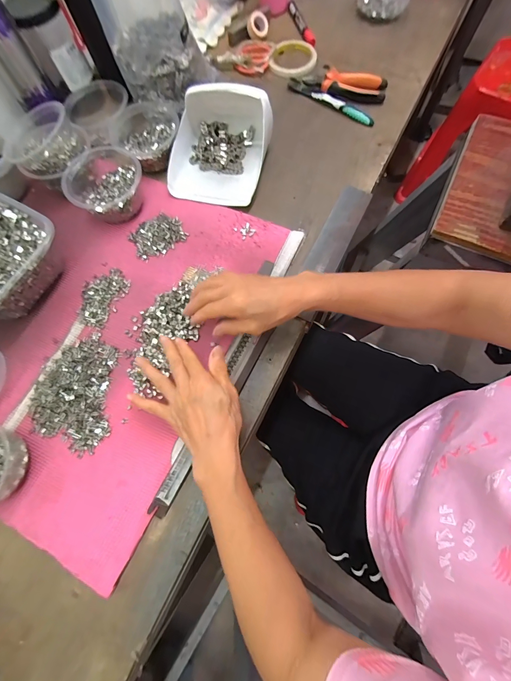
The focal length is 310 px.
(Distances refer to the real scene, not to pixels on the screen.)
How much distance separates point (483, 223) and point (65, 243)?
2.251 ft

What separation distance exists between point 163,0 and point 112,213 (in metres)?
0.350

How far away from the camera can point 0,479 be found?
364mm

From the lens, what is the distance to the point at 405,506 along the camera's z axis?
33.7cm

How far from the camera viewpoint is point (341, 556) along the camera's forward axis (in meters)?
0.488

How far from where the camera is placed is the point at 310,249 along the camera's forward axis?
18.69 inches

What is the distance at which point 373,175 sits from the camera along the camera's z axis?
51.5 centimetres

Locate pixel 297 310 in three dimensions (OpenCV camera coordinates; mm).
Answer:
(50, -35, 359)

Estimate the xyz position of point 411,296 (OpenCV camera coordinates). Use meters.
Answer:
(0.183, -0.051, 0.361)

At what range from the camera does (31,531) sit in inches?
14.21

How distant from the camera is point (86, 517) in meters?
0.364

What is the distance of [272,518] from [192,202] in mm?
917

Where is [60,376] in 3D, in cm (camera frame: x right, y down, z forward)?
(-26.2, 4.8, 41.2)

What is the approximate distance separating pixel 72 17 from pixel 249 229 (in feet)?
1.459

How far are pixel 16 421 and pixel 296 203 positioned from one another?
0.518 meters

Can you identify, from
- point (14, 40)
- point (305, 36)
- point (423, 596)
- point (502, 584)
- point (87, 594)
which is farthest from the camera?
point (305, 36)

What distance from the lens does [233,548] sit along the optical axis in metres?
0.296

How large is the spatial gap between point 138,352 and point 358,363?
38.8 centimetres

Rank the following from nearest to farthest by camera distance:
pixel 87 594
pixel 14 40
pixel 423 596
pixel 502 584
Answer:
pixel 502 584
pixel 423 596
pixel 87 594
pixel 14 40

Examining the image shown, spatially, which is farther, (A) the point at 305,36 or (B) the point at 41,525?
(A) the point at 305,36

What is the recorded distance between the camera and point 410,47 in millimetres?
607

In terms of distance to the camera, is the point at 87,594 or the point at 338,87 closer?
the point at 87,594

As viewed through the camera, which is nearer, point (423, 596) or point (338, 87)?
point (423, 596)
